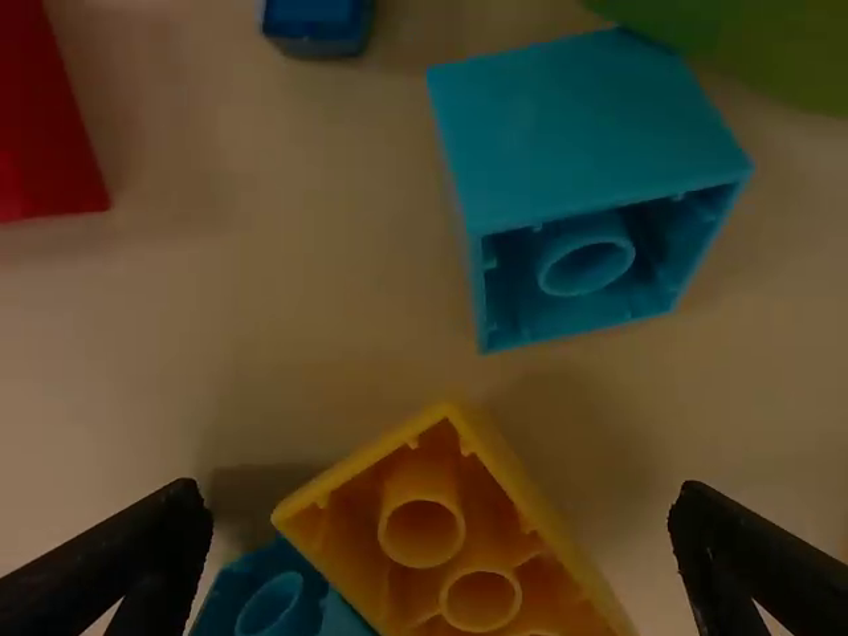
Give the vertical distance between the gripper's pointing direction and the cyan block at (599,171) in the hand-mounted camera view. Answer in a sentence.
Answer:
The TCP, moving up or down in the tool frame to center on the cyan block at (599,171), needs to go 2.5 in up.
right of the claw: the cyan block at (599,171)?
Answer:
yes
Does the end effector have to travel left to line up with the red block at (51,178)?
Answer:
yes
